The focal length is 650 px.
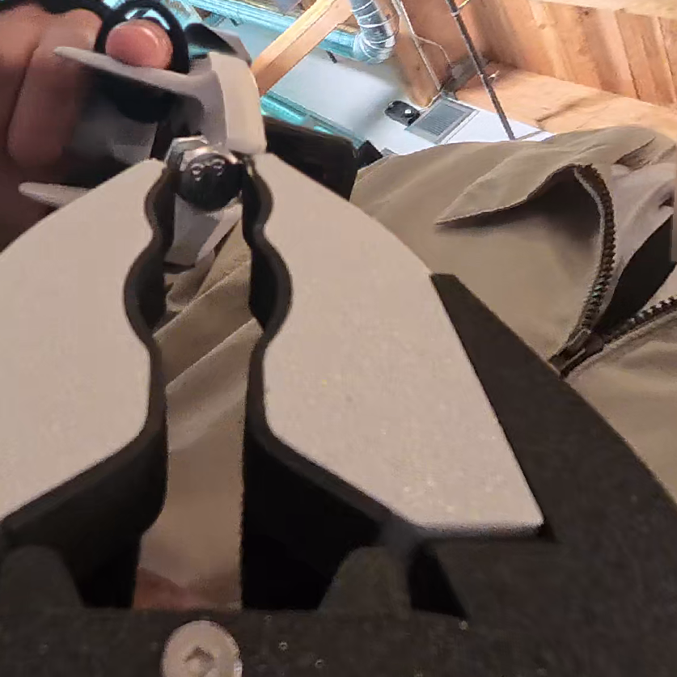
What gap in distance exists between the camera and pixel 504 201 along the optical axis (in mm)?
362

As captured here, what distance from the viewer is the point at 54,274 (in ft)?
0.29

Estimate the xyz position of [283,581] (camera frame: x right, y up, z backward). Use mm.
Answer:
(-24, -85, -259)

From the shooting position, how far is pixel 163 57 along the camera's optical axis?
0.17 metres

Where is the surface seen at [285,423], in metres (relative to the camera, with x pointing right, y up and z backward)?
(-0.007, -0.009, -0.076)

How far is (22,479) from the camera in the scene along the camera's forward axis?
0.07 m

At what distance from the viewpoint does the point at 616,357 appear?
0.928ft

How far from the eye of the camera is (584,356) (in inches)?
11.44

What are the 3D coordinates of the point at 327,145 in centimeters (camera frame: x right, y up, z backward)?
(-0.6, 8.8, -28.8)

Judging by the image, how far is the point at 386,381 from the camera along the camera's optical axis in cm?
8.3

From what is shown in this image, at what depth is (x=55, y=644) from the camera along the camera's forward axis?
0.172 feet

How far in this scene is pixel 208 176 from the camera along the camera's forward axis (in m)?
0.13
